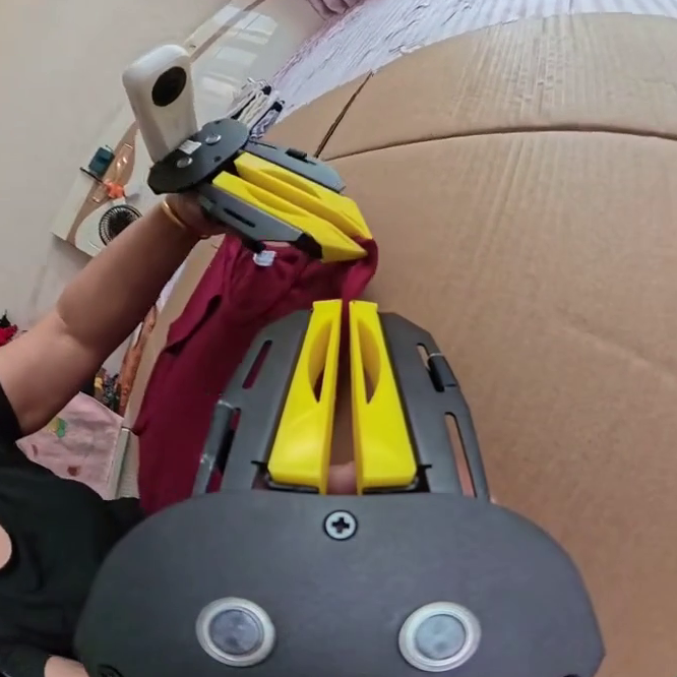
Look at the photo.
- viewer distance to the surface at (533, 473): 0.151 meters
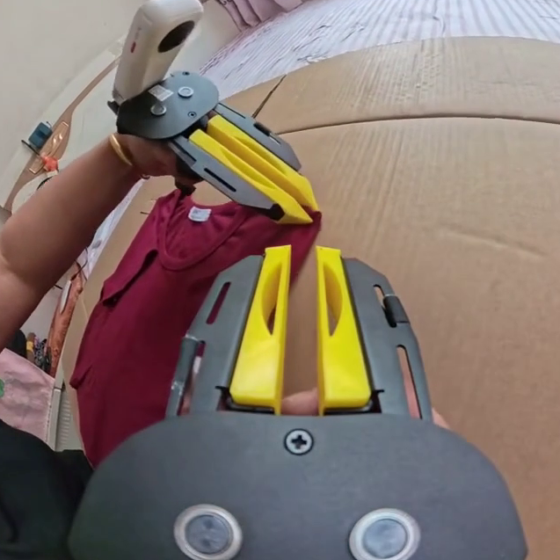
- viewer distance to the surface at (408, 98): 0.328 meters
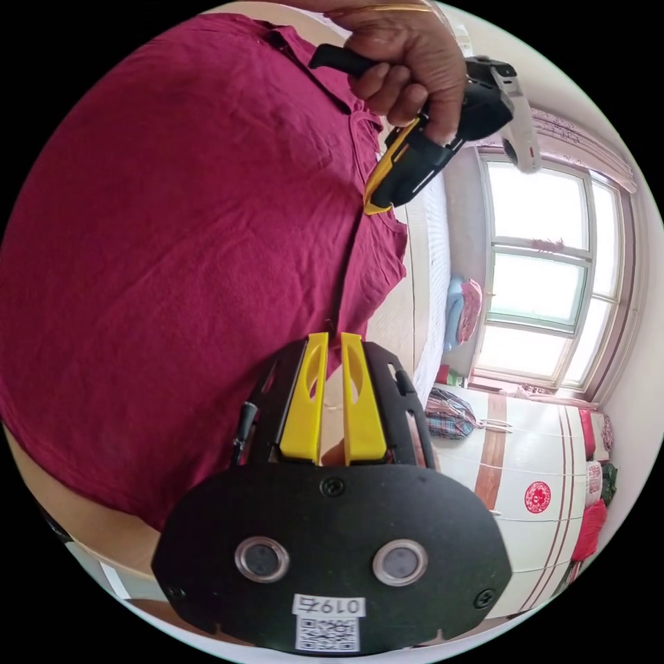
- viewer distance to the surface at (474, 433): 2.303 meters
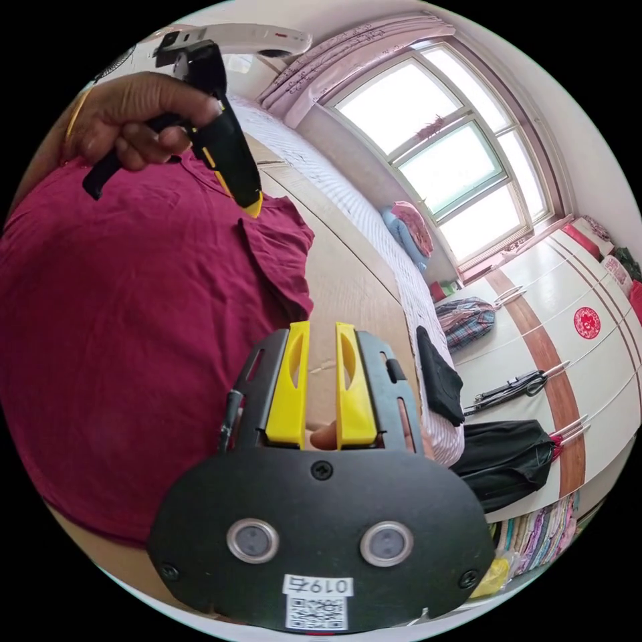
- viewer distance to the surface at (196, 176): 0.313 meters
